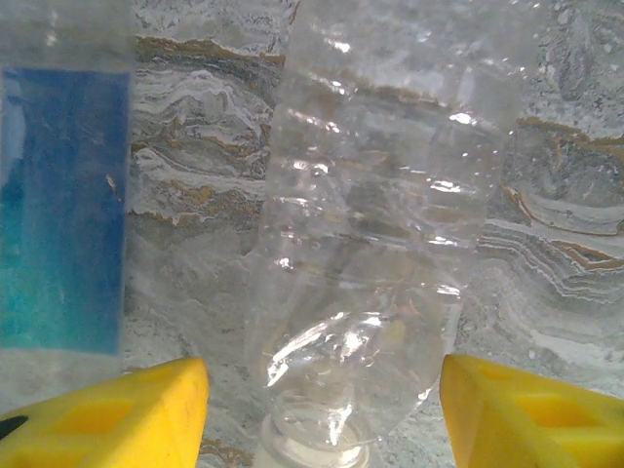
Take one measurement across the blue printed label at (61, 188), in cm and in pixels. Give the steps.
Actual span ≈ 9.1 cm
Endpoints: (56, 348), (66, 72)
Span in the image = √((66 - 56)² + (348 - 72)²) = 276 px
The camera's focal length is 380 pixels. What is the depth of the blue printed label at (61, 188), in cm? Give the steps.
Depth = focal length × actual span / span in the image = 380 × 9.1 / 276 = 12.5 cm
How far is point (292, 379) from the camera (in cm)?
12.2
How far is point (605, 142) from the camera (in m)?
0.130
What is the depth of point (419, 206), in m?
0.125
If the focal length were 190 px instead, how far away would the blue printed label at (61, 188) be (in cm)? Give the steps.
Depth = focal length × actual span / span in the image = 190 × 9.1 / 276 = 6.3 cm
